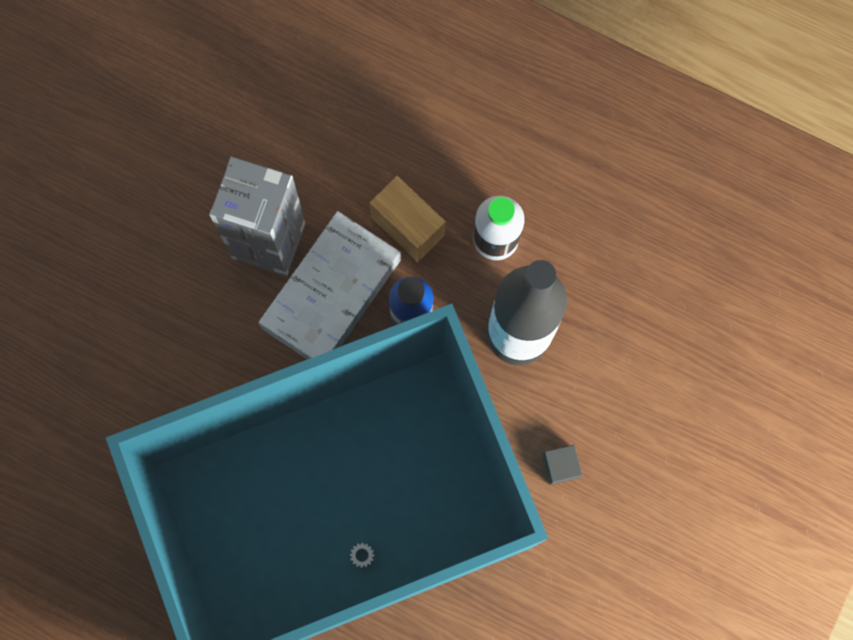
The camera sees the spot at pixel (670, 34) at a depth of 2.40 metres.
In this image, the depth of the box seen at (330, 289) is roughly 1.64 metres.
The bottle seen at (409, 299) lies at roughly 1.55 metres from the camera.
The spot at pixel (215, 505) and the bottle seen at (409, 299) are 0.34 metres apart.
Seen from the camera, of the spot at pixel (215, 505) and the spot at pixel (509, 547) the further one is the spot at pixel (215, 505).
